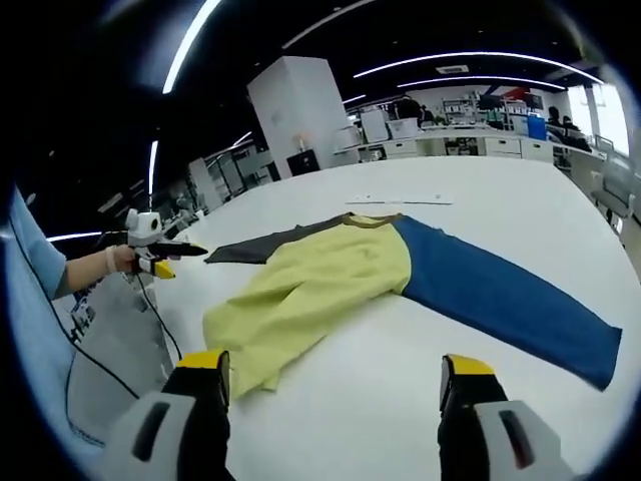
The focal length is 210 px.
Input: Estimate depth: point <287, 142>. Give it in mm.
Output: 2695
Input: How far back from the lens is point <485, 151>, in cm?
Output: 151.7
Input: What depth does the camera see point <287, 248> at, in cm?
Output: 42.6
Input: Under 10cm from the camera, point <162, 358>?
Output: no
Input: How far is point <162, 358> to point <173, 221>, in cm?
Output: 519.1
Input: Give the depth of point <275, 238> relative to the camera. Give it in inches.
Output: 20.5
